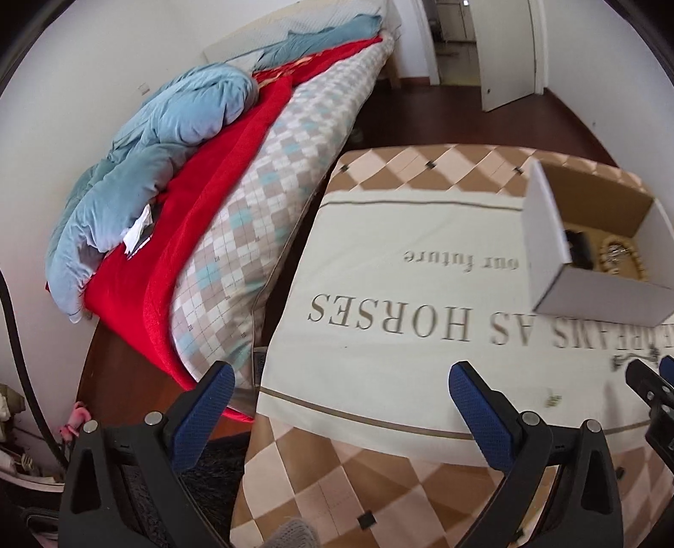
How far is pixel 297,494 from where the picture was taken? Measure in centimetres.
Close to 15.0 centimetres.

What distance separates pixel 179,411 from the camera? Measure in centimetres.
The depth is 6.6 centimetres.

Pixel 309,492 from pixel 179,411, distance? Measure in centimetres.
Just about 15.2 centimetres.

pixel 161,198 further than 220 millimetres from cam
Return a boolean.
True

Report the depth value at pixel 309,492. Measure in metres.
I'd say 0.149 metres.

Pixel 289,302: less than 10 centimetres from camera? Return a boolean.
False

